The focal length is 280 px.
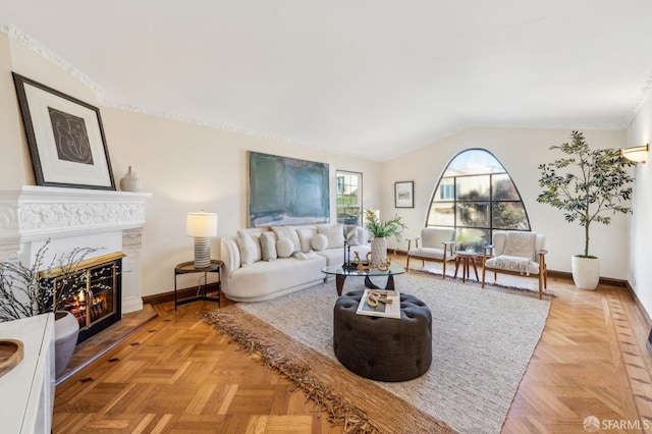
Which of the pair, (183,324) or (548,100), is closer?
(183,324)

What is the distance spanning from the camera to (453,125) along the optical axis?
5441 millimetres

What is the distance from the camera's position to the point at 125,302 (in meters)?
3.07

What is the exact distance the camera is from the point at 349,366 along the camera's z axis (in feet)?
6.73

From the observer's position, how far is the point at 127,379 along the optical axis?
1997mm

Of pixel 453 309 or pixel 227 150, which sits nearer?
pixel 453 309

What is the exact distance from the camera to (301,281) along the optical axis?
12.8 feet

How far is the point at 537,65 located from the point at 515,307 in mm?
2630

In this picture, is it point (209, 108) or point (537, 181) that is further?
point (537, 181)

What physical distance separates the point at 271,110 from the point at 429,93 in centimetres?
218

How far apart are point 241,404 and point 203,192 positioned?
2.84 metres

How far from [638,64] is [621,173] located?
1790mm

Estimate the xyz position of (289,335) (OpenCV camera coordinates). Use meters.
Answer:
(-0.34, 1.11, 2.62)

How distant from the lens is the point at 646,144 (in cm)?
304

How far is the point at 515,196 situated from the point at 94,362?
6279 millimetres

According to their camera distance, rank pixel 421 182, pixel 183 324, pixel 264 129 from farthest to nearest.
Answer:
pixel 421 182 → pixel 264 129 → pixel 183 324

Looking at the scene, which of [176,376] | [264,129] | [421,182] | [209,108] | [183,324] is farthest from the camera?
[421,182]

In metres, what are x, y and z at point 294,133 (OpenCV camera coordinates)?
(-0.52, -1.40, 4.73)

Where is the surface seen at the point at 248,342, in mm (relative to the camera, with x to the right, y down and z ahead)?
(-696, 1124, 2504)

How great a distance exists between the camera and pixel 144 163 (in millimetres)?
3332

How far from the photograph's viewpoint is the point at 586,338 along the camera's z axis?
101 inches

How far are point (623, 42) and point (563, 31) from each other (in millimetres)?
502

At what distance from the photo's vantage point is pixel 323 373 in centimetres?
203
